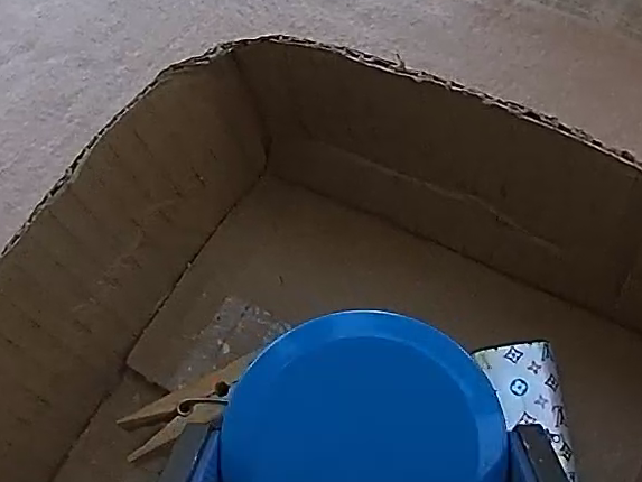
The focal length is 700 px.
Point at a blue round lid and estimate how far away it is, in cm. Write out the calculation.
Pixel: (360, 436)
Endpoints: (221, 452), (505, 452)
Size in pixels = 505 - 221 = 284 px
True size ~ 4.5 cm
Distance from the camera = focal length * true size / size in pixels = 700 * 4.5 / 284 = 11.1 cm
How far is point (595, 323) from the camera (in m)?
0.190
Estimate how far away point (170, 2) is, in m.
0.288
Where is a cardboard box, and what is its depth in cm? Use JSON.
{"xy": [273, 184], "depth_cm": 22.4}
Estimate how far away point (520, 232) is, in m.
0.186
